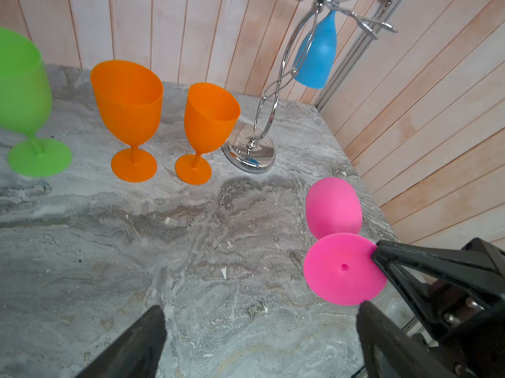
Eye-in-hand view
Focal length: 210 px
**If the green goblet at pixel <5, 91> and the orange goblet at pixel <127, 86> were packed into a tray keeping their left-to-right order from the photo, which end would the green goblet at pixel <5, 91> go in, right or left? Return JSON.**
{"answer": "left"}

**Suppose the green goblet at pixel <5, 91> gets packed so it sits right over the orange goblet at pixel <127, 86>. In the photo, does the green goblet at pixel <5, 91> move right or left? Return JSON.**
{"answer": "right"}

